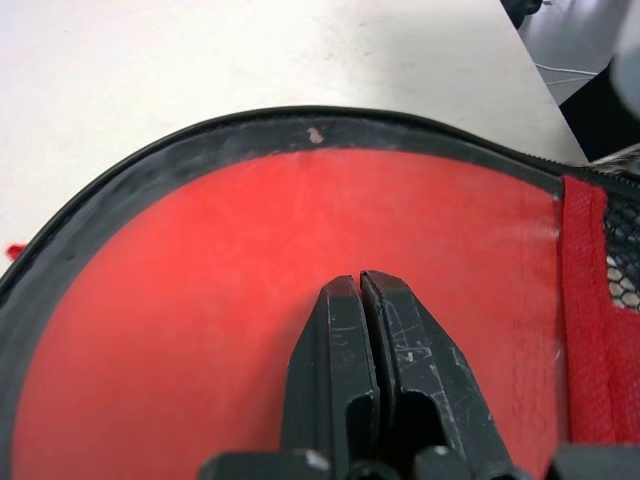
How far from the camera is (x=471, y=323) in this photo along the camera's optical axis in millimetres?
100

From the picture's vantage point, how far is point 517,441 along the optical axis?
0.083 metres

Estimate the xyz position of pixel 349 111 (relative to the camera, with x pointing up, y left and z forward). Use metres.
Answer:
(0.050, -0.011, 0.148)

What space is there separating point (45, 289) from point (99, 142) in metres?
0.093

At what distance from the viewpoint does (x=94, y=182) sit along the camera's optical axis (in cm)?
12.7

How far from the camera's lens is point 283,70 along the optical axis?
0.202 meters

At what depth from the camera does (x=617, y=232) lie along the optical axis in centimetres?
10.9

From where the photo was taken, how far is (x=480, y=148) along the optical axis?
0.135m

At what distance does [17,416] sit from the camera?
0.094 meters

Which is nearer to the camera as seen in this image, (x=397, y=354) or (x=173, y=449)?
(x=397, y=354)

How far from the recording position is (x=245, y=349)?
0.099 meters

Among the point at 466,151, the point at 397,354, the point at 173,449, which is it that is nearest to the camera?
the point at 397,354

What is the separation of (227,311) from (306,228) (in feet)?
0.114

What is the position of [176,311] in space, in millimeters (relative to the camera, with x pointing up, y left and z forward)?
(-19, 39, 107)

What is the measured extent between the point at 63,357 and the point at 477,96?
7.36 inches

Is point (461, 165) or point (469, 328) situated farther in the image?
point (461, 165)

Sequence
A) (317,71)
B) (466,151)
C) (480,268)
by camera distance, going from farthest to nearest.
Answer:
1. (317,71)
2. (466,151)
3. (480,268)

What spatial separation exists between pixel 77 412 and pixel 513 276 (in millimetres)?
116

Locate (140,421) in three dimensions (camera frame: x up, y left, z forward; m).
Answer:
(-0.042, 0.042, 0.091)

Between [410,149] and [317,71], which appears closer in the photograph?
[410,149]

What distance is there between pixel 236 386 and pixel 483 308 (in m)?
0.066

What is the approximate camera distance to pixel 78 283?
11.3cm
